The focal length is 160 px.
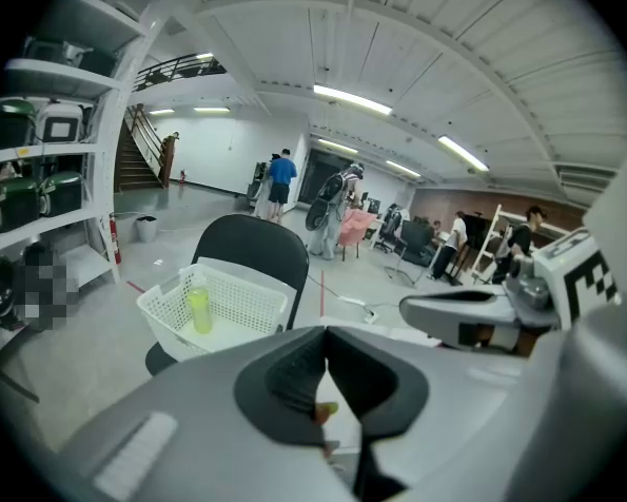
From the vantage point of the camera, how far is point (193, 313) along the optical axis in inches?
16.58

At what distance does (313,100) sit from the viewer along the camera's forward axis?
2.539m

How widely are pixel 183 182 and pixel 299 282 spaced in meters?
5.739

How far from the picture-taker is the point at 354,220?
2.864 m

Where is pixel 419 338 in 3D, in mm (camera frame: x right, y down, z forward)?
(541, 455, 660)

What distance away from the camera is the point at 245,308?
0.515 m

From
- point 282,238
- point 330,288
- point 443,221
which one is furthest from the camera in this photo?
point 443,221

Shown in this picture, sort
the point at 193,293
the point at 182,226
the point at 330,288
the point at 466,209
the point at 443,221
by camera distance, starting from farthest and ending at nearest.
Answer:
the point at 443,221
the point at 466,209
the point at 182,226
the point at 330,288
the point at 193,293

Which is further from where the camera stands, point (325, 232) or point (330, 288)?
point (325, 232)

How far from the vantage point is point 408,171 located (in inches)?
165.35

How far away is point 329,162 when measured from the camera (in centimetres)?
497.4

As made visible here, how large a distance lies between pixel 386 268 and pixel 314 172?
4.068m

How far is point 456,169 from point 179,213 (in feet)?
20.577

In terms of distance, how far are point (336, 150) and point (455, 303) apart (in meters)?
5.733

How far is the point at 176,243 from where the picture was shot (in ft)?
5.490

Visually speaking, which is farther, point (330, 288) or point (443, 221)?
point (443, 221)

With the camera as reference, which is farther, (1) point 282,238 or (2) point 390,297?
(2) point 390,297

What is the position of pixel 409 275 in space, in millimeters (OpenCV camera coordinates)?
(1817, 482, 2703)

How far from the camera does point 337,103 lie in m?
2.126

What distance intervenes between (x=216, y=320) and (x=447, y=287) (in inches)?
150.66

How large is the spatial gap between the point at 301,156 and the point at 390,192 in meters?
3.225

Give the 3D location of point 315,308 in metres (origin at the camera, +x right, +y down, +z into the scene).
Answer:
(0.016, 0.510, 1.364)

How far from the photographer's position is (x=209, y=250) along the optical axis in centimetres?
54.8
